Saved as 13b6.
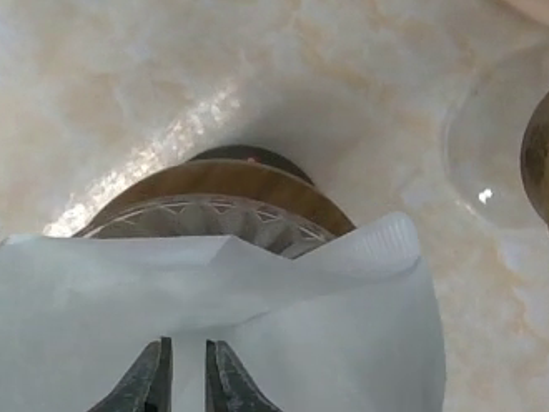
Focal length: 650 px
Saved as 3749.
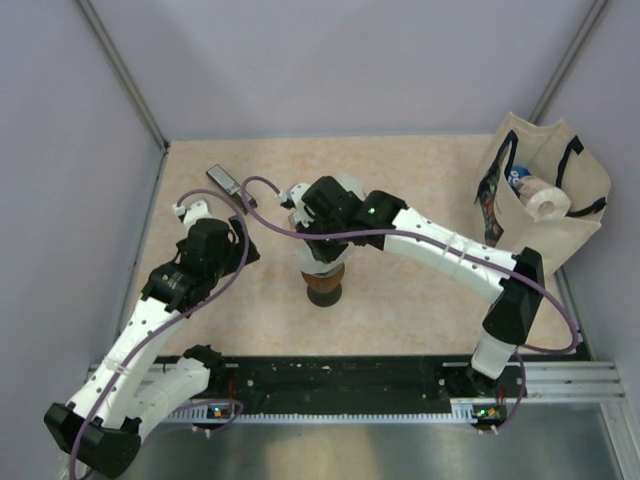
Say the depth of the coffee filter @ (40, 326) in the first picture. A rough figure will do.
~5 inches

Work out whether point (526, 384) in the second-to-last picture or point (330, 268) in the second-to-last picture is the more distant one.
point (526, 384) in the second-to-last picture

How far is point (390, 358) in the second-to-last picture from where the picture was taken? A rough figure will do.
~5 inches

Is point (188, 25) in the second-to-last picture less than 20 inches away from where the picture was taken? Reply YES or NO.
YES

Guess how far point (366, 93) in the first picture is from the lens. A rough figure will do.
~13 inches

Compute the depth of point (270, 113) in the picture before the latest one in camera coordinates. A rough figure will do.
~13 inches

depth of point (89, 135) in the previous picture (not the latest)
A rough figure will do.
~13 inches

